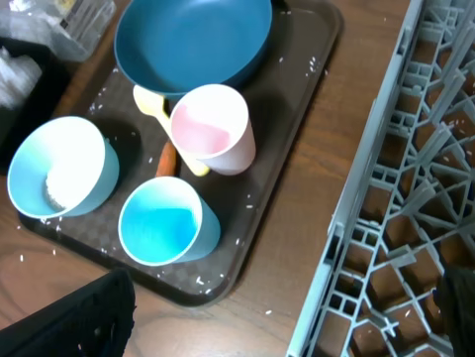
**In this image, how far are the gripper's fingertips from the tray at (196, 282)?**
268 millimeters

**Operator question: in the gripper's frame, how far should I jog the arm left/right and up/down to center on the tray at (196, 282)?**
89 millimeters to the left; 169 millimeters down

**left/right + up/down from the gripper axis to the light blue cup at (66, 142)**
264 millimeters to the left; 52 millimeters down

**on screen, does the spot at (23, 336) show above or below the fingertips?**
below

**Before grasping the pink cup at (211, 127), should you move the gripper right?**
no

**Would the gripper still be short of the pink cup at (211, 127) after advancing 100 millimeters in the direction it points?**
yes

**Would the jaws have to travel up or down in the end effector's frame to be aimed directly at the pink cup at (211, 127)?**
down

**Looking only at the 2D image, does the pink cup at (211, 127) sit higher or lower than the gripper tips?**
higher

